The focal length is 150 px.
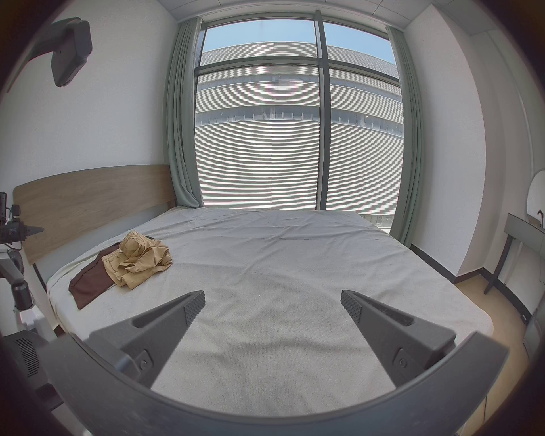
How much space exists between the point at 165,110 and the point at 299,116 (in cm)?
146.7

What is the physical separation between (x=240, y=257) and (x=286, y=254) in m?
0.209

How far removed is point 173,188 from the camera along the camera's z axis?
144.4cm

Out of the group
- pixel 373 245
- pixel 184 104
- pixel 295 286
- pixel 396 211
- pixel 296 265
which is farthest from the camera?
pixel 396 211

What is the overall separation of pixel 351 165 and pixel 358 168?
0.304 feet

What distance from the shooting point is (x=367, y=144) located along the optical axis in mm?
1272

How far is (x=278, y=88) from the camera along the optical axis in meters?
1.244

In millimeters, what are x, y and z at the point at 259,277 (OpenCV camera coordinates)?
(-44, 213, 507)

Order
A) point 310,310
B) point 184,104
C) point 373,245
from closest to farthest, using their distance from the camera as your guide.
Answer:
point 310,310 < point 373,245 < point 184,104

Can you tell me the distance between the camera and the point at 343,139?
4.210 feet

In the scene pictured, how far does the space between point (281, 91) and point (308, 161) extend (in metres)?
0.821

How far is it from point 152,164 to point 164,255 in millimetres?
1199

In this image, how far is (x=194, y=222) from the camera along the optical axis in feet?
3.418

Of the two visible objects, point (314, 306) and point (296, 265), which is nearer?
point (314, 306)

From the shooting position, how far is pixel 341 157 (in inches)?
52.62

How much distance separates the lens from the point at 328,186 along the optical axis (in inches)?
55.98

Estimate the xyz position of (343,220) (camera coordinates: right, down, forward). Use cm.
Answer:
(59.7, 1.3, 115.4)

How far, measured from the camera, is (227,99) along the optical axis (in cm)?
127.3

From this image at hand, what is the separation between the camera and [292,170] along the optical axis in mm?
1503

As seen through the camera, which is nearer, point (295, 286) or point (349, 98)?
point (295, 286)

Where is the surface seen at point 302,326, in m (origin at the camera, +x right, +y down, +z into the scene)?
(0.077, 0.272, 0.318)

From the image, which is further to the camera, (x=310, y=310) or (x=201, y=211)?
(x=201, y=211)

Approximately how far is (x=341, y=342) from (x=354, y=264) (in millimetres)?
373
